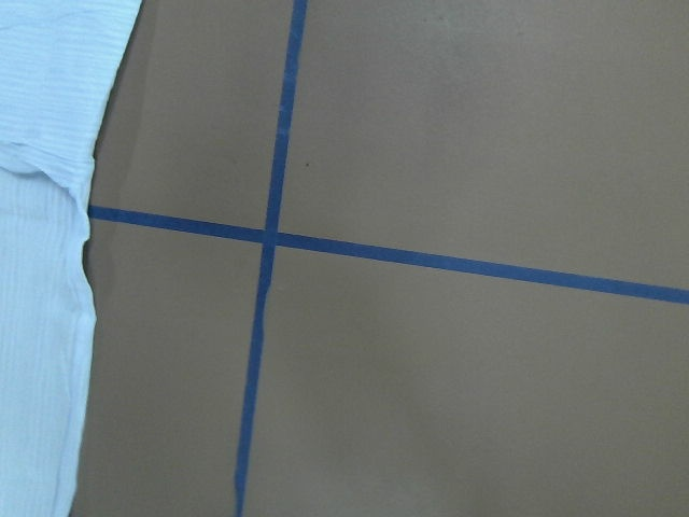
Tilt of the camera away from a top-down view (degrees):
7 deg
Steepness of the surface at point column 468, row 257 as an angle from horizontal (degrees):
0 deg
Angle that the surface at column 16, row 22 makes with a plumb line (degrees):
89 deg
